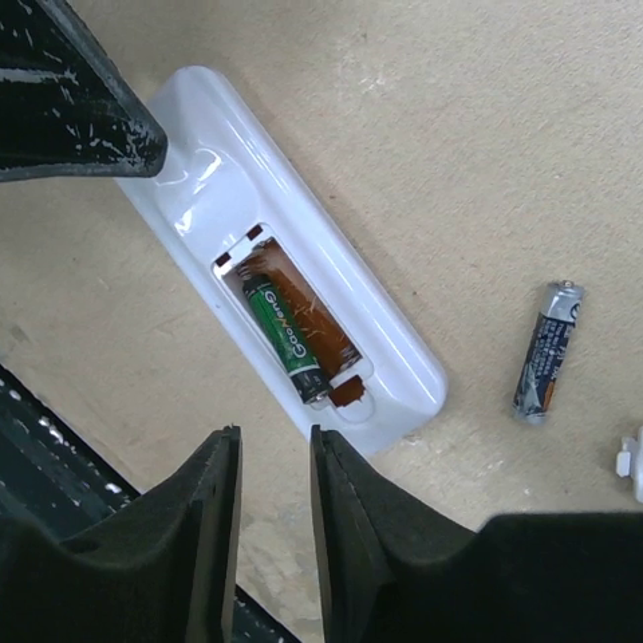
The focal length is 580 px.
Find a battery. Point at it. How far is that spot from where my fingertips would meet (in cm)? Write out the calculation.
Where the fingertips would meet: at (276, 432), depth ≈ 14.8 cm
Battery: at (559, 311), depth ≈ 16.4 cm
Forward = object depth − fingertip depth = 16.4 − 14.8 = 1.6 cm
Right of the fingertips ≈ 8.0 cm
Down from the fingertips ≈ -3.1 cm
Straight-line distance = √(forward² + right² + down²) = √(1.6² + 8.0² + (-3.1)²) = 8.7 cm
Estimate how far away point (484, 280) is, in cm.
17.7
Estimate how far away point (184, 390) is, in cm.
22.1
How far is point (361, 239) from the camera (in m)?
0.187
